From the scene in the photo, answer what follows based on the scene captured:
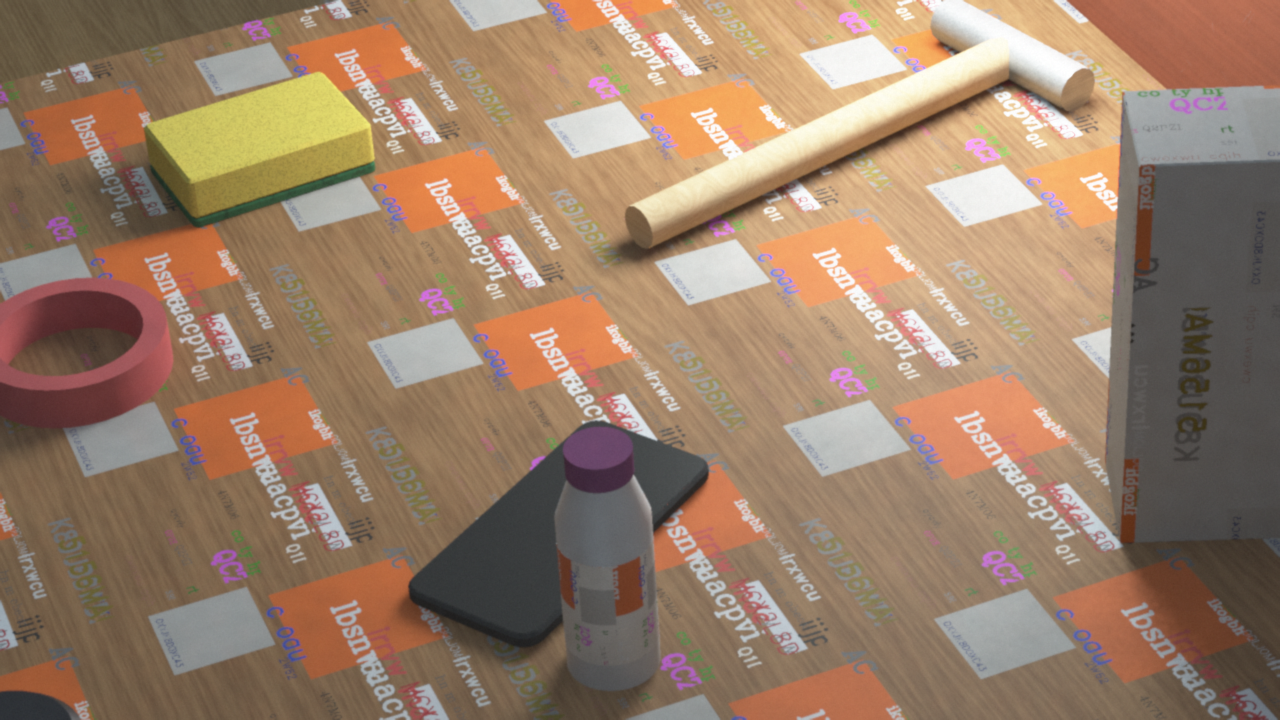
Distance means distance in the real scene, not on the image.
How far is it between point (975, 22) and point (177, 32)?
1654 mm

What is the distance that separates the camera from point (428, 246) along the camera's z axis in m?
1.662

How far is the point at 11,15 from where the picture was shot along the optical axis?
3.322 metres

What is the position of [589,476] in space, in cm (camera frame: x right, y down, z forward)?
(-2.1, 5.0, 130.1)

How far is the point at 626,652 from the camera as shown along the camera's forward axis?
1.351 m

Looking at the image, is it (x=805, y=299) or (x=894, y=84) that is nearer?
(x=805, y=299)

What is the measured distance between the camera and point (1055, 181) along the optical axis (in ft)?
5.517

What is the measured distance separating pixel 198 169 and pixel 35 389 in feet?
0.650

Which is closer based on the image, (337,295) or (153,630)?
(153,630)

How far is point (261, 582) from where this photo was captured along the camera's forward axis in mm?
1437

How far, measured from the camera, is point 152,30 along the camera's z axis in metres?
3.279

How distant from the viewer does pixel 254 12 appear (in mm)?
3299

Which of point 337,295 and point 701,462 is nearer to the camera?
point 701,462

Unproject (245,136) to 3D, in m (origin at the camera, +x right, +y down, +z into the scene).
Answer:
(-0.220, -0.125, 1.703)

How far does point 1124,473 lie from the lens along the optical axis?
1.403 meters

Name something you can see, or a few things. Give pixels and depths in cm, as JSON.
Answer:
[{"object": "sponge", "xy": [259, 149], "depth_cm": 169.1}]

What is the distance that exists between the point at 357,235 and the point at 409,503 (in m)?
0.242

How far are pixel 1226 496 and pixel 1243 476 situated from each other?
1.3 cm
